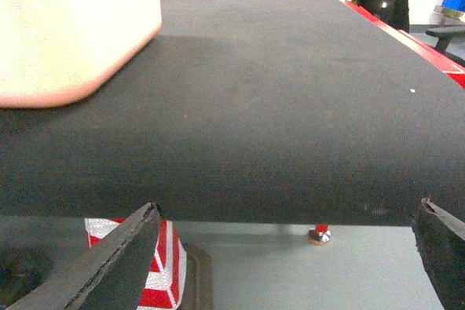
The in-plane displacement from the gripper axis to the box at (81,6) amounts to 0.146 m to the left and 0.039 m up.
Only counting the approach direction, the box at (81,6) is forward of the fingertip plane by 0.182 m.
